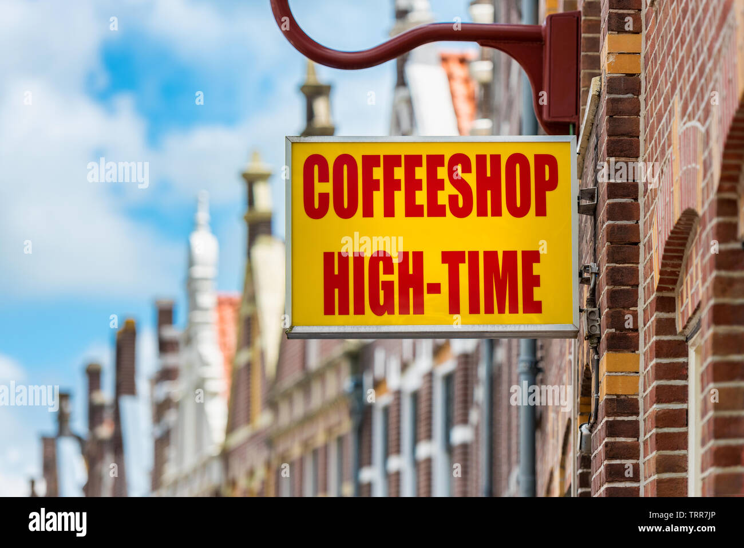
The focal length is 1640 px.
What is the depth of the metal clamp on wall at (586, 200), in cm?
809.4
